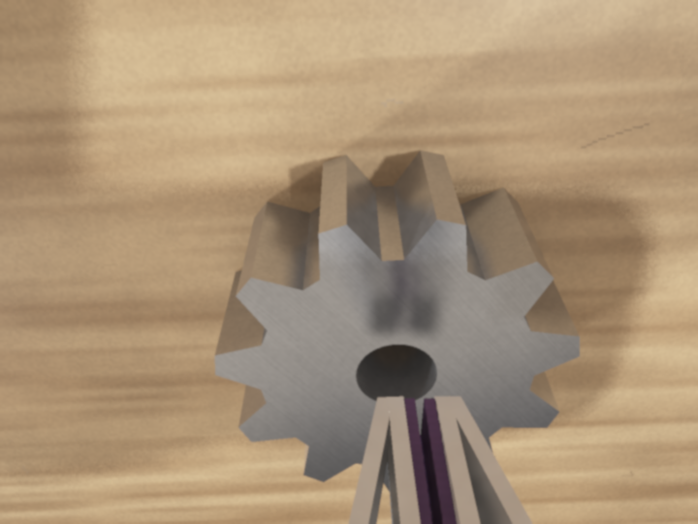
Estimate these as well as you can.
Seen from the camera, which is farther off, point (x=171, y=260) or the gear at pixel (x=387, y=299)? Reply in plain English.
That would be point (x=171, y=260).
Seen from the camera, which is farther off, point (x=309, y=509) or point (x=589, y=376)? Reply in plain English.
That would be point (x=309, y=509).
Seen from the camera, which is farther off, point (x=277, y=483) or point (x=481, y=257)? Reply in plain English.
That would be point (x=277, y=483).
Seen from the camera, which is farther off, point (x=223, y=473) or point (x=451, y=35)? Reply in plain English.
That would be point (x=223, y=473).
